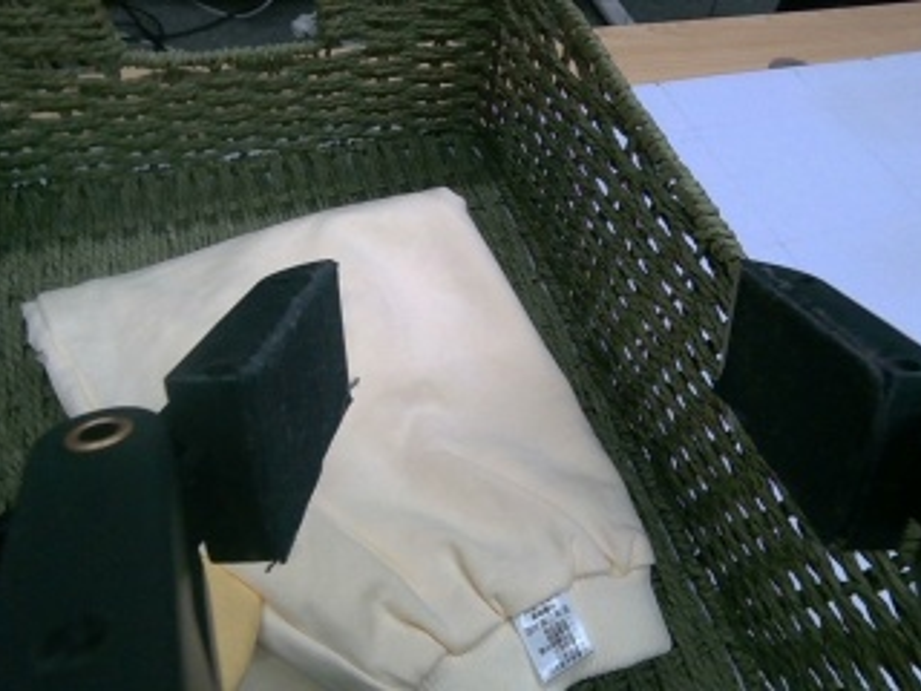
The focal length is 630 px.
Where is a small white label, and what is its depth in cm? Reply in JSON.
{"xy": [551, 631], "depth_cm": 19.0}
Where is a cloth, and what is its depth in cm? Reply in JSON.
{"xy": [470, 519], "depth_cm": 20.2}
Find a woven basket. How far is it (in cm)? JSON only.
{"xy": [93, 156], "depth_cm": 29.2}
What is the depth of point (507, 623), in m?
0.19
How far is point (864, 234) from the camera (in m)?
0.38
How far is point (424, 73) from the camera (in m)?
0.32
